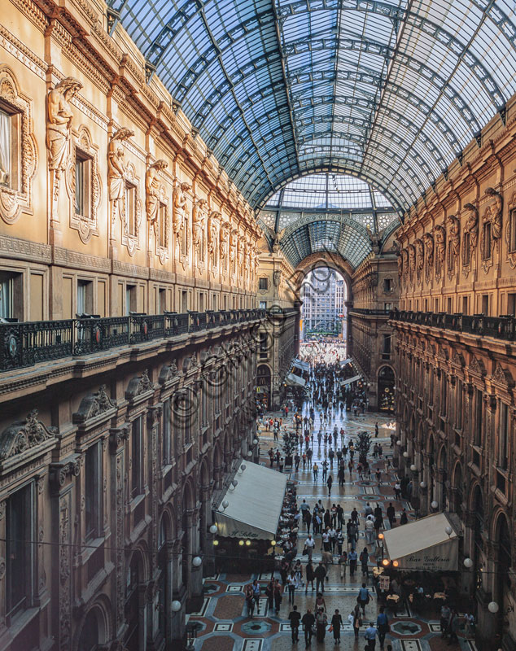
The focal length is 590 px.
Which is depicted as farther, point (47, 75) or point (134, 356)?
point (134, 356)

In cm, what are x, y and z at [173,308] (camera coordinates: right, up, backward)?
(-305, 63, -2145)

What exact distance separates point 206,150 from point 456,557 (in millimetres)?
20568

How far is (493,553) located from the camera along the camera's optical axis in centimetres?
1900

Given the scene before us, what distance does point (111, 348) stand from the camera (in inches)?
495

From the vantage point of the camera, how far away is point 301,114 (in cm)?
4303

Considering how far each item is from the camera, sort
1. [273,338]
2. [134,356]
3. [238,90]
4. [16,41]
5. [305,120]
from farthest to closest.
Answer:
[273,338]
[305,120]
[238,90]
[134,356]
[16,41]

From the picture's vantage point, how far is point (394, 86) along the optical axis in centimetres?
3569

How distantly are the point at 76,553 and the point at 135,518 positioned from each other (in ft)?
14.3

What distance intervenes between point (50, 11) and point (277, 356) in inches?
2079

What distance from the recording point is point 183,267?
23.2 metres

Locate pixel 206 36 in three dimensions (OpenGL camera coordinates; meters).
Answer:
(-2.07, 11.60, -23.78)

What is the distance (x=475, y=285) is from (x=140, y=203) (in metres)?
14.5

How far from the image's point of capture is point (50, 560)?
34.0 feet

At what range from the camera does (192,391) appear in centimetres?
2297

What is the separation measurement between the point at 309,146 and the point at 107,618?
4484 cm

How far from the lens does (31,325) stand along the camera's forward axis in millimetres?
8859

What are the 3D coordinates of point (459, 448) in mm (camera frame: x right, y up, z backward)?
(8424, -5156, -24797)

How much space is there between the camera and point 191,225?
2455 cm

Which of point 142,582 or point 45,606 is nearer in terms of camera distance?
point 45,606

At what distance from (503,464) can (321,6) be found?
74.7ft

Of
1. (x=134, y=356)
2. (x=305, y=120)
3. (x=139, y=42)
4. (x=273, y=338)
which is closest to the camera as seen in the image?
(x=134, y=356)

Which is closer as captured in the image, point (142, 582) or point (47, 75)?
point (47, 75)
